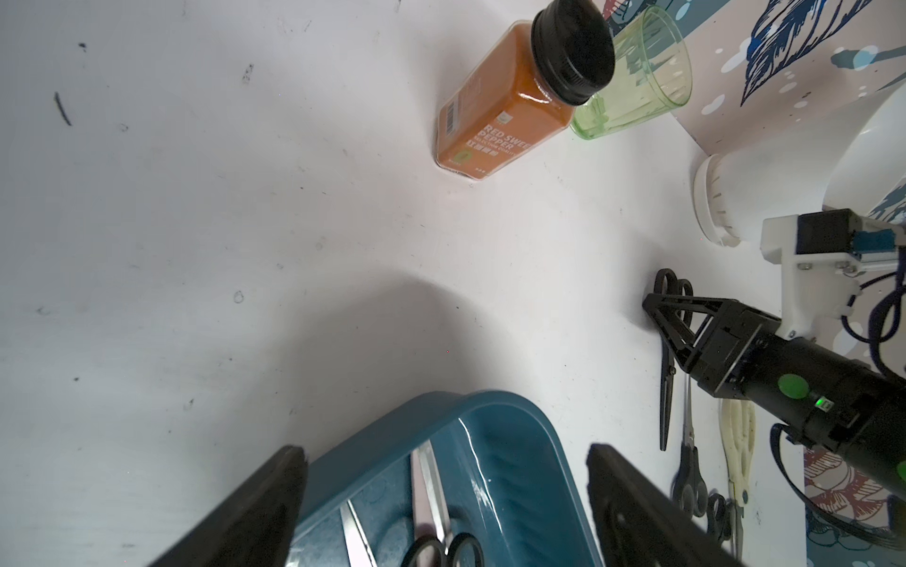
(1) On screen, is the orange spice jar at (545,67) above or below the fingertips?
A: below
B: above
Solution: B
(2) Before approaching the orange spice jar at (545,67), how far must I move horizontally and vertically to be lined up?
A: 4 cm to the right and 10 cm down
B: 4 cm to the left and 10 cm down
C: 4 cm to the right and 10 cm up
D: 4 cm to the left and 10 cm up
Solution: C
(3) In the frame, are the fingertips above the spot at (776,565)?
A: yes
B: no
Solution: A
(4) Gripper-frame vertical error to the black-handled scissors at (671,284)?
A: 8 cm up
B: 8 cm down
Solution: B
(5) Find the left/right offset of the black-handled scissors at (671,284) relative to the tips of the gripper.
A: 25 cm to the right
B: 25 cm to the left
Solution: A
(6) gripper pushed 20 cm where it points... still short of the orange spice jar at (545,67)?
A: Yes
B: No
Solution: B
